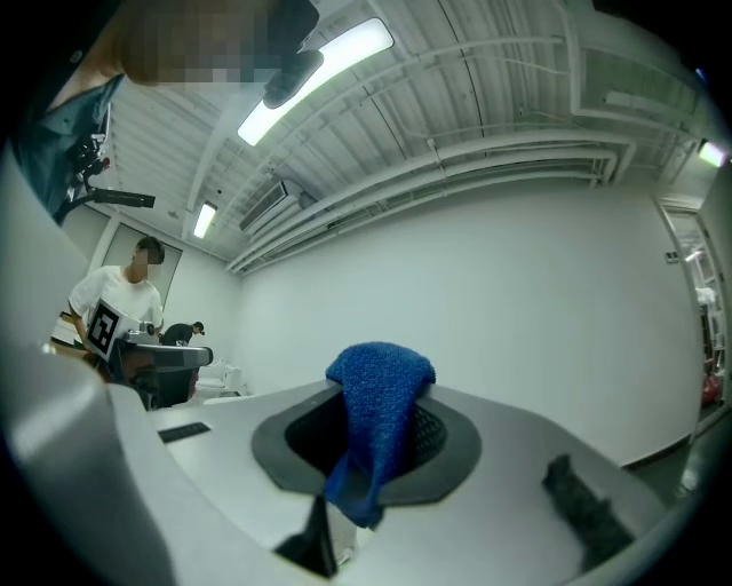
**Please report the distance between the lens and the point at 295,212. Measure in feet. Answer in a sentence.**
Seen from the camera, the point at 295,212 lies at a depth of 5.7 feet.

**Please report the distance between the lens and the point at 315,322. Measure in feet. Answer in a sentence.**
Seen from the camera, the point at 315,322 lies at a depth of 5.7 feet.

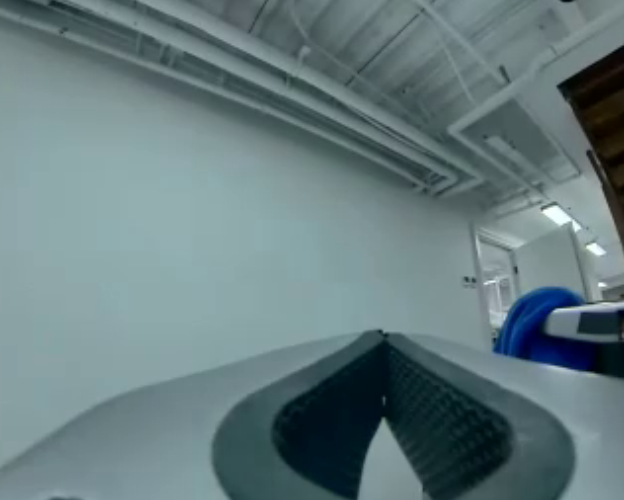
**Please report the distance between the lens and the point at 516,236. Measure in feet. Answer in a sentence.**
Seen from the camera, the point at 516,236 lies at a depth of 10.9 feet.

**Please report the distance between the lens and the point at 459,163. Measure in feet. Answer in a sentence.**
Seen from the camera, the point at 459,163 lies at a depth of 6.4 feet.

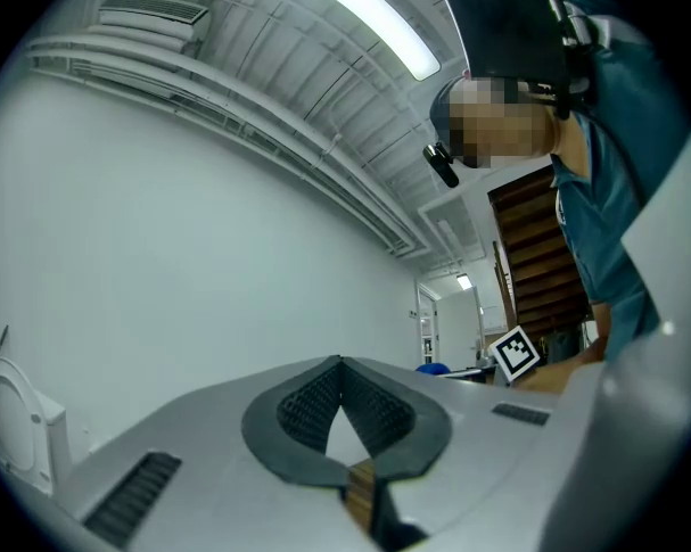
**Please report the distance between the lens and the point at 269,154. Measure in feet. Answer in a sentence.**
Seen from the camera, the point at 269,154 lies at a depth of 3.6 feet.

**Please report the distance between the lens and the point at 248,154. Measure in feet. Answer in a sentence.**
Seen from the camera, the point at 248,154 lies at a depth of 3.7 feet.

